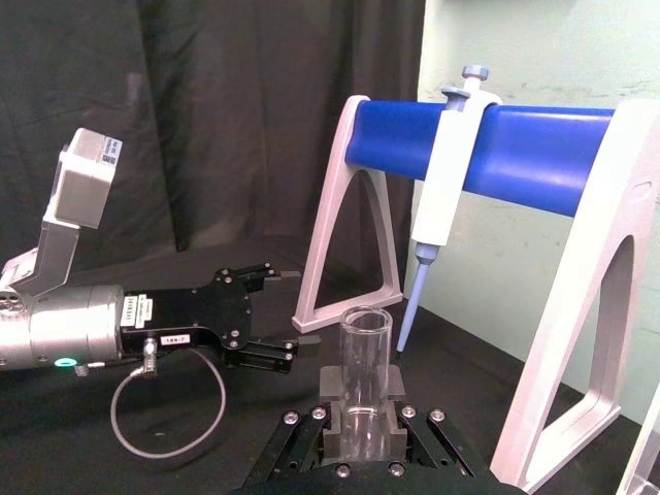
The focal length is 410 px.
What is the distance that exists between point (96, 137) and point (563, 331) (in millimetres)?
301

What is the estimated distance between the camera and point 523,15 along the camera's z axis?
2.102 ft

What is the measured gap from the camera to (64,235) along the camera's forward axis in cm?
23.3

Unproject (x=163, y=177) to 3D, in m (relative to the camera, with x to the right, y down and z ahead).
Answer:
(-0.282, -0.120, 0.689)

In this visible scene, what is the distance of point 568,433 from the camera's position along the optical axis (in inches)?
13.52

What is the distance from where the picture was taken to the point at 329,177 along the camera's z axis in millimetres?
467

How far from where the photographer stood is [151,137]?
653 mm

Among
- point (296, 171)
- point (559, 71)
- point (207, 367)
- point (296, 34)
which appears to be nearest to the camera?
point (207, 367)

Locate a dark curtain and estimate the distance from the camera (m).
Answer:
[206,124], 0.698 m

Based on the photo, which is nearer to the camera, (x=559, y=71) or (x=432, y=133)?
(x=432, y=133)

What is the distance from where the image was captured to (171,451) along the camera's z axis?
33.5 cm

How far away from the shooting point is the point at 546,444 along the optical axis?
0.332 m

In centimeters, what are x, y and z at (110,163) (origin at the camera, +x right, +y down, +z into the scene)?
(-11.9, -4.6, 21.9)

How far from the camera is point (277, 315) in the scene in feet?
1.776

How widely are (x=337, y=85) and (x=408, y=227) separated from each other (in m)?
0.328

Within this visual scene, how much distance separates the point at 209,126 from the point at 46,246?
51.1 cm

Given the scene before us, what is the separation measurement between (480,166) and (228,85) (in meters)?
0.523

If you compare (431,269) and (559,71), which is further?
(431,269)
